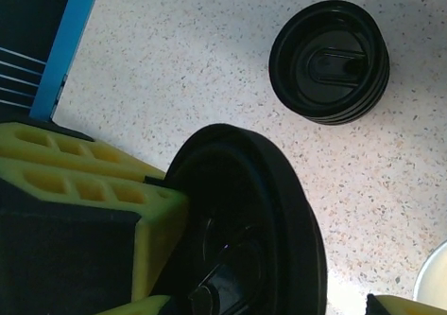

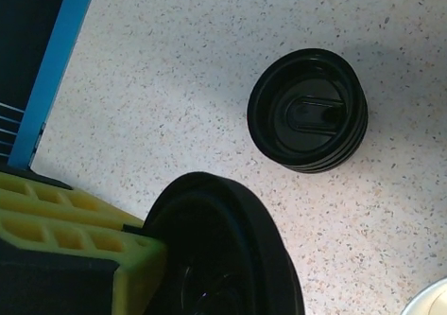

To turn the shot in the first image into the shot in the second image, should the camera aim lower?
No.

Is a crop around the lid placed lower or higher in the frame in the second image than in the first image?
Lower.

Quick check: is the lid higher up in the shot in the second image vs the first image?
No.

